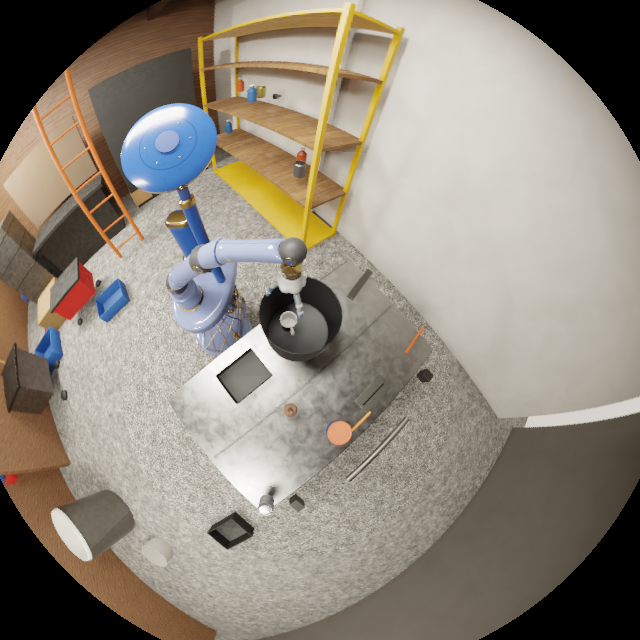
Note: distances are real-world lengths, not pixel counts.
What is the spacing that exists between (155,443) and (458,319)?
312.4 centimetres

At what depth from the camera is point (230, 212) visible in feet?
7.586

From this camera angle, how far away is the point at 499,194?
85.6 centimetres

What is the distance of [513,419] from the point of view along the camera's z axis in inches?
76.49

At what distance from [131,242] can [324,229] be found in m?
2.606

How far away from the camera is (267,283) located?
6.735ft

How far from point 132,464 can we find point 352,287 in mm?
2624

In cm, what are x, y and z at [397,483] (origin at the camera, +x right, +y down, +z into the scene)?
(74.6, 157.4, 156.0)

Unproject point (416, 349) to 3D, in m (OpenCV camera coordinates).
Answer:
(0.599, 0.183, 1.237)

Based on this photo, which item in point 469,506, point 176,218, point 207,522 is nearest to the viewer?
point 176,218

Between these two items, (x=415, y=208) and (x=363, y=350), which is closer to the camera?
(x=363, y=350)

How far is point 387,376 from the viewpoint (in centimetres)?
115.2

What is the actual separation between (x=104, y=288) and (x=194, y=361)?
5.754 feet

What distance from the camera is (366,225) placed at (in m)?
2.017

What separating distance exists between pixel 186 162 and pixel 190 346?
171.7 centimetres

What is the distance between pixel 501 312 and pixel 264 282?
86.40 inches

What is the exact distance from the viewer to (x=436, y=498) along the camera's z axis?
1.514m

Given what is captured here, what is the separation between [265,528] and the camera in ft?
4.090

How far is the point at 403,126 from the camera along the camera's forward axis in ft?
3.314

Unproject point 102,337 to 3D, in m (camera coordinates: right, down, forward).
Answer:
(-2.459, 0.198, 1.536)

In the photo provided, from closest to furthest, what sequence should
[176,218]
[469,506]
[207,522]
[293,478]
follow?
[176,218] → [293,478] → [207,522] → [469,506]

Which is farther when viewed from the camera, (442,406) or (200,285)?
(442,406)

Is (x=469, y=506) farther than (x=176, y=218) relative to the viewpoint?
Yes
